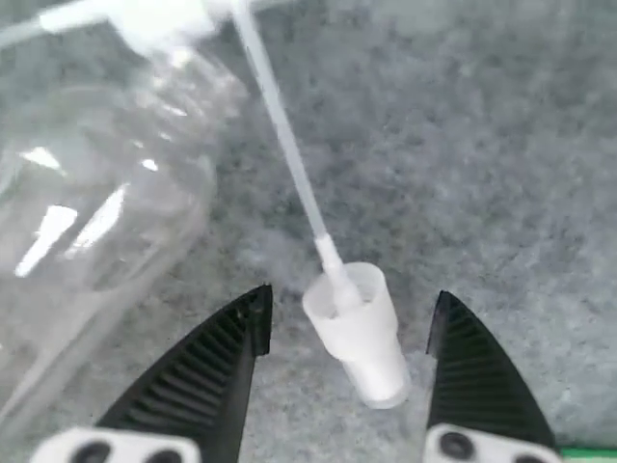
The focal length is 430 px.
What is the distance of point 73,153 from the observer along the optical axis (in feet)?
0.386

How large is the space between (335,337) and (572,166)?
85 millimetres

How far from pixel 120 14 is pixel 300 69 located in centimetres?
4.5

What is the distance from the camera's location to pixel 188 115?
0.380ft

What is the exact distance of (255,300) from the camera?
0.399ft

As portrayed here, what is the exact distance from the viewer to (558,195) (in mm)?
131

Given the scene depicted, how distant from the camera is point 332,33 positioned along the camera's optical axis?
0.364 ft

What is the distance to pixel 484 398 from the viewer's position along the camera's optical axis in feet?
0.290

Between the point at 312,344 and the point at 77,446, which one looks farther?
the point at 312,344

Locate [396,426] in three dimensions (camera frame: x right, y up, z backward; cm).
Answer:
(2.9, -7.2, -16.1)

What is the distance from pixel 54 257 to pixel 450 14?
128 mm

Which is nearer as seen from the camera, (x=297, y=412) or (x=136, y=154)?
(x=136, y=154)

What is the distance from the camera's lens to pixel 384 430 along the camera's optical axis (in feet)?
0.530

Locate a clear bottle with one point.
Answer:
(97, 192)

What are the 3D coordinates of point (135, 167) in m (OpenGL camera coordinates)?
(-0.050, 0.018, -0.120)

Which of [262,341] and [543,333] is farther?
[543,333]

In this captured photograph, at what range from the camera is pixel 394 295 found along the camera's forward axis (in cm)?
14.1

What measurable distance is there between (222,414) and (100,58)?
0.090 metres
